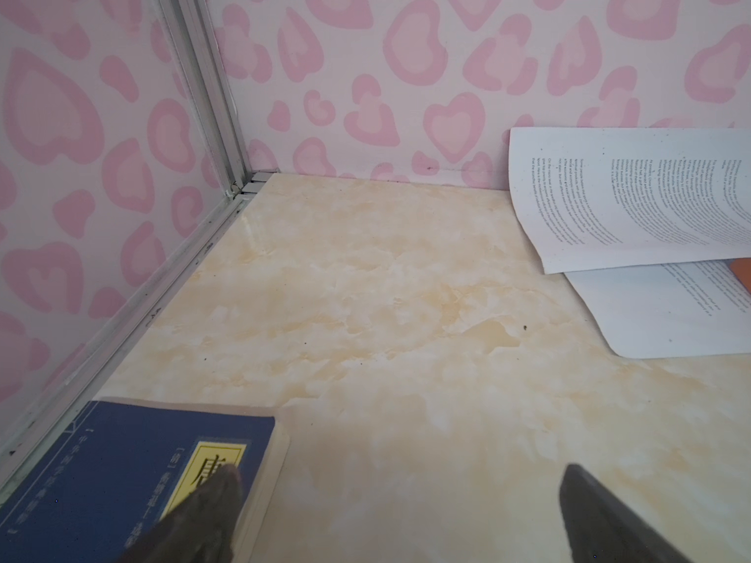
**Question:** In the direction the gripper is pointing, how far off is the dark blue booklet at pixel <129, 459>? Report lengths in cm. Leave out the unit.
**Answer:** 6.1

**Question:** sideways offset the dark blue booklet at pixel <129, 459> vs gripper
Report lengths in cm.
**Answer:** left 14.1

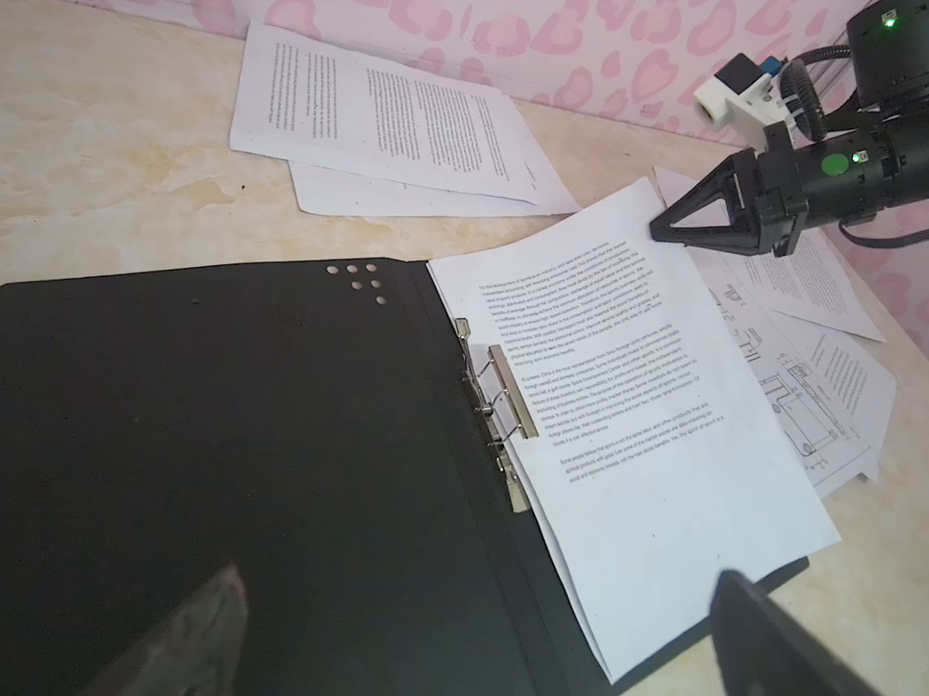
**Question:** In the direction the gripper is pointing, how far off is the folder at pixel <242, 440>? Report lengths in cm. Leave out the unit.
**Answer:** 15.7

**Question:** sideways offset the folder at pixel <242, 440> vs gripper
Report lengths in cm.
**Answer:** left 12.7

